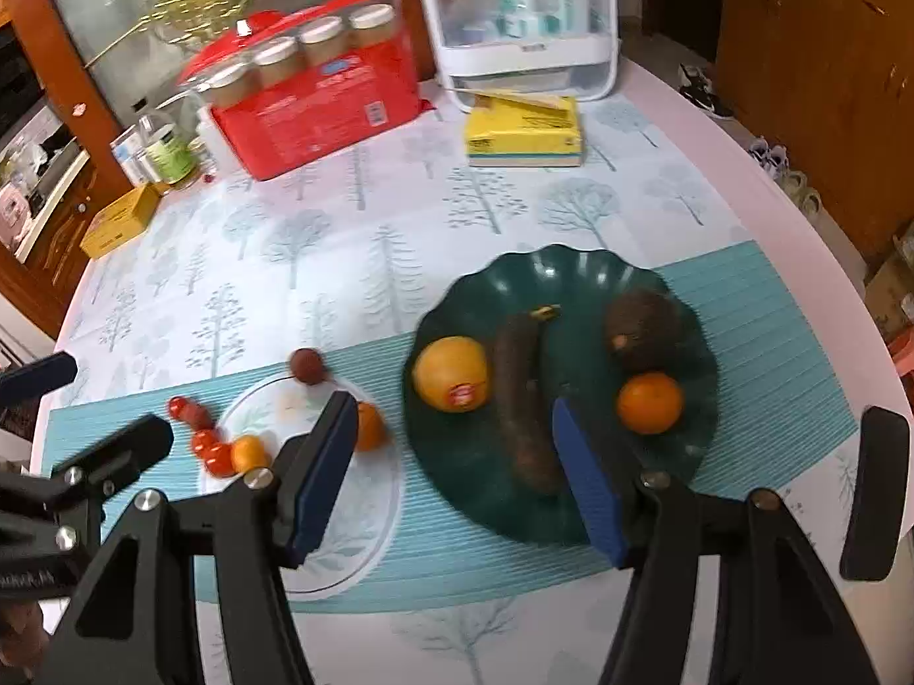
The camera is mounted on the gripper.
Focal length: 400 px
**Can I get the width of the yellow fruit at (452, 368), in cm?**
roughly 5.2 centimeters

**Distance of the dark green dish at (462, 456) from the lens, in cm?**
roughly 26.4 centimeters

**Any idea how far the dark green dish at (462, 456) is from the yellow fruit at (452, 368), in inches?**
roughly 2.5 inches

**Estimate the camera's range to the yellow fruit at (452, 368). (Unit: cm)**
roughly 26.4 centimeters

